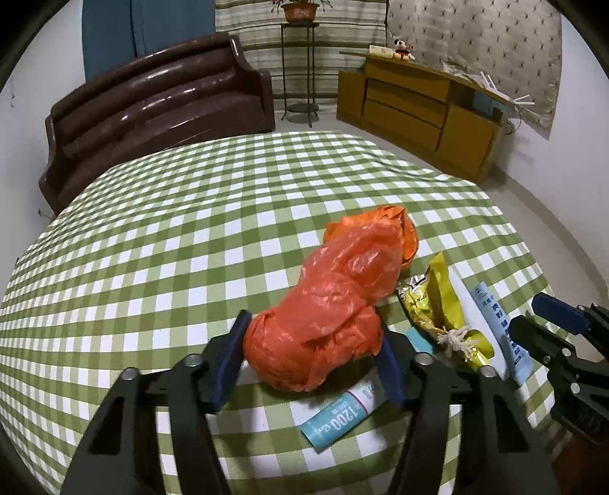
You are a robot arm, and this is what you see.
measured depth of the table at pixel (160, 244): 180 mm.
the teal-and-white tube at pixel (337, 415) depth from viewpoint: 94 mm.
point-to-point distance the dark brown sofa at pixel (152, 114)–the teal-and-white tube at pixel (337, 415): 2018 mm.
farther object (the wooden cabinet at pixel (423, 114) | the crumpled yellow wrapper at pixel (442, 301)): The wooden cabinet.
the orange plastic bag at pixel (335, 301) distance from viewpoint: 97 mm.
Euclidean distance the crumpled yellow wrapper at pixel (442, 301) to the orange plastic bag at pixel (335, 301): 77 mm.
distance between the spot at (375, 402) and the table at pixel (160, 244): 205 mm.
